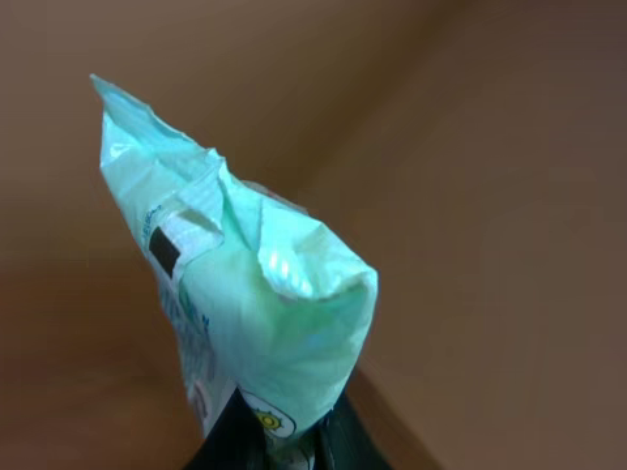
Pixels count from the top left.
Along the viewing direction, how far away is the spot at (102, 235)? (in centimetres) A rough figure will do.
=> Around 37 centimetres.
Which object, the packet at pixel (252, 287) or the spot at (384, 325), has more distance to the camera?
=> Looks like the spot at (384, 325).
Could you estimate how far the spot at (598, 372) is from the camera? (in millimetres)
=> It's 471 millimetres away.
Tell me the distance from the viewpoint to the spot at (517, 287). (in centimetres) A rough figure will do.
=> Approximately 50 centimetres.
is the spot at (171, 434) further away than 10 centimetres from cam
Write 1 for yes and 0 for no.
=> 1
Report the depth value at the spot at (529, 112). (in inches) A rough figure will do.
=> Around 19 inches.
